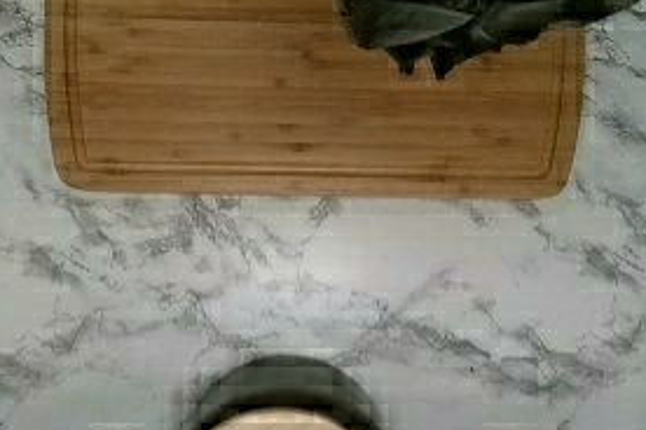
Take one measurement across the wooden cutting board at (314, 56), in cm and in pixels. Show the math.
Real size ≈ 41.8 cm
Edges: (47, 53), (582, 61)
Size in pixels = √((582 − 47)² + (61 − 53)²) = 535 px
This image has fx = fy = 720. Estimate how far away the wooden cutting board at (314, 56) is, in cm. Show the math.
Distance = focal length × real size ÷ size in pixels = 720 × 41.8 ÷ 535 = 56.3 cm
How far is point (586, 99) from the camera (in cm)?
58.5
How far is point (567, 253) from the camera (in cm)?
57.9
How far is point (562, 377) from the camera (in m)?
0.573
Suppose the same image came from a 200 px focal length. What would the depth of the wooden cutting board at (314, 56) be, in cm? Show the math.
Distance = focal length × real size ÷ size in pixels = 200 × 41.8 ÷ 535 = 15.6 cm
